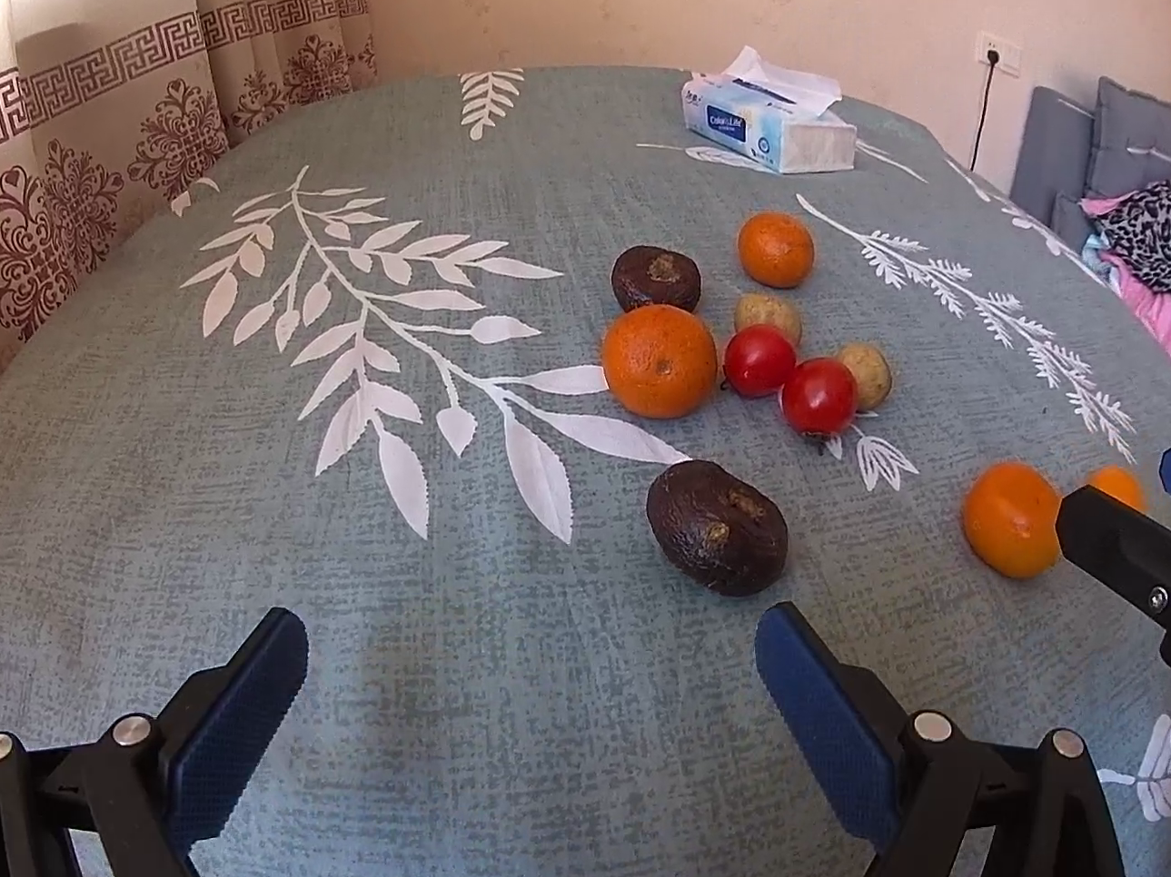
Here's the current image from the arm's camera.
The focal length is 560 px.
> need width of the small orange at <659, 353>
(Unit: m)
0.039
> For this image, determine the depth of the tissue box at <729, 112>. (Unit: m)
0.357
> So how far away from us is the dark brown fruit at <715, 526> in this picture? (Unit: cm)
13.0
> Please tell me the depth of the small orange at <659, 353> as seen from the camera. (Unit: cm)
17.4
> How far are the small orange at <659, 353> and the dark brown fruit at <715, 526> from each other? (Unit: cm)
6.6
